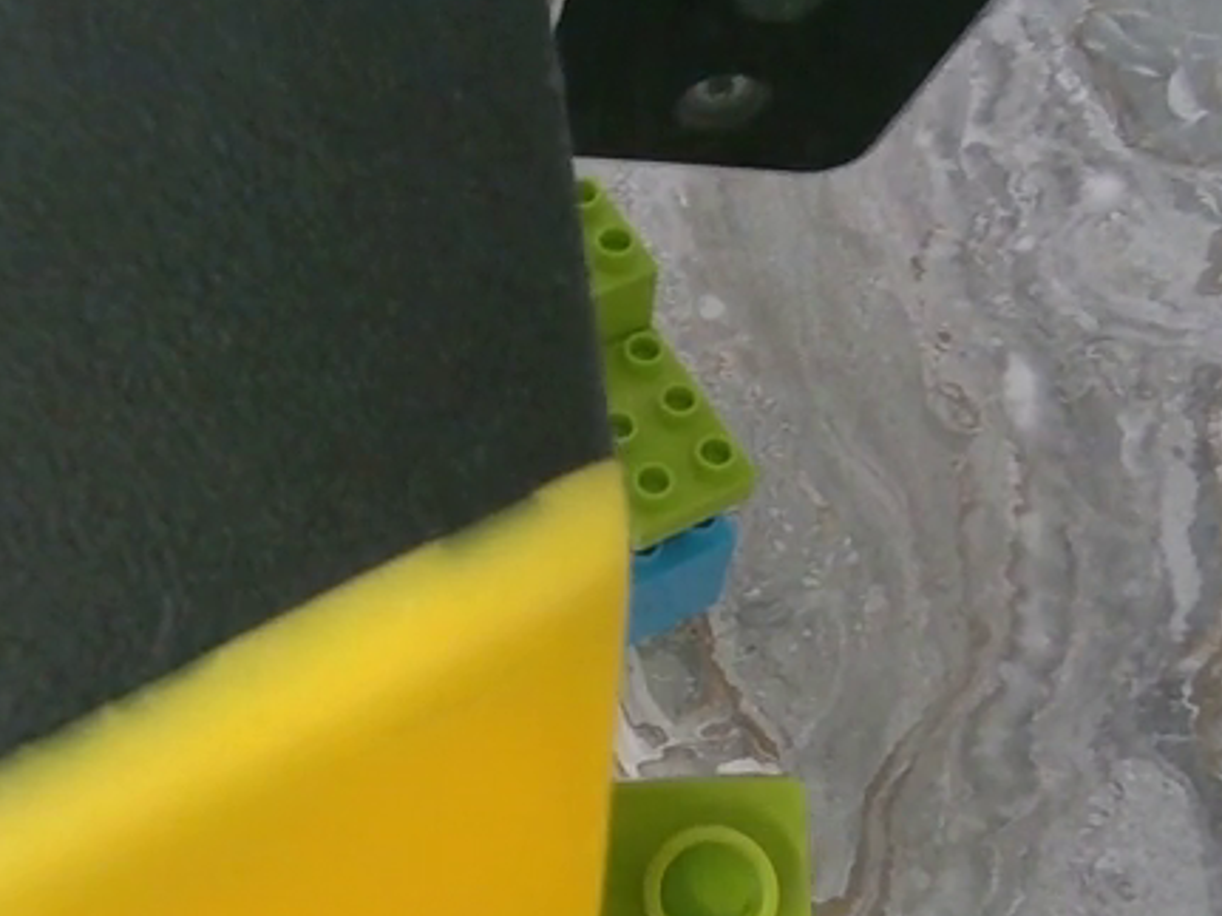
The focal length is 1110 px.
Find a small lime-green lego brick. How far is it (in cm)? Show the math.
Position in the image: (687, 472)
Edges: (618, 341), (699, 519)
Span in pixels = √((699 − 618)² + (519 − 341)²) = 196 px
Actual span ≈ 4.7 cm
Depth = focal length × actual span ÷ span in pixels = 1110 × 4.7 ÷ 196 = 26.6 cm
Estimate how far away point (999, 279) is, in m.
0.415
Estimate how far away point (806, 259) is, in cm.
41.5
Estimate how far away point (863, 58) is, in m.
0.117
